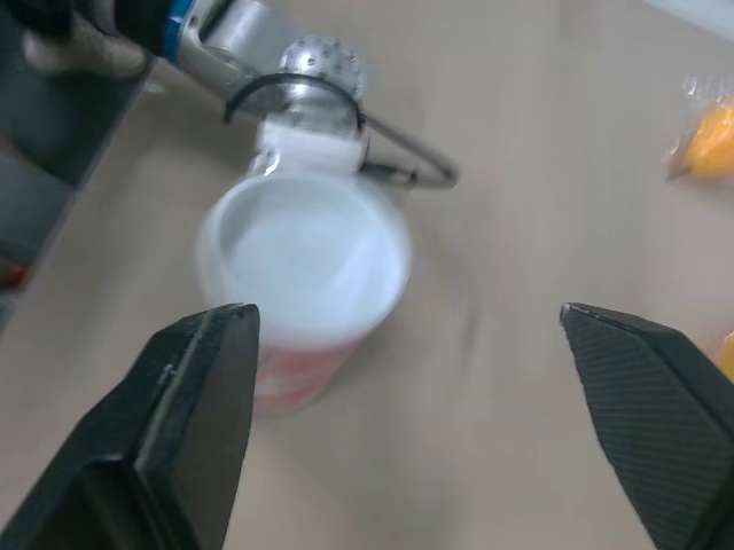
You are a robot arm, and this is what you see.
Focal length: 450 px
**Does the camera see pixel 296,203 from a shorter distance than pixel 232,33? Write 1 for yes and 0 for no.**
1

**which is deeper pixel 583,367 or pixel 288,213**
pixel 288,213

**Guess how far pixel 140,203 is from the lens. (in m) Digits only.**
0.280

**Which is at a greater distance from the camera, pixel 126,116 or pixel 601,398?**
pixel 126,116

**distance pixel 601,398 and pixel 232,33
(in m) Digits only.**
0.268

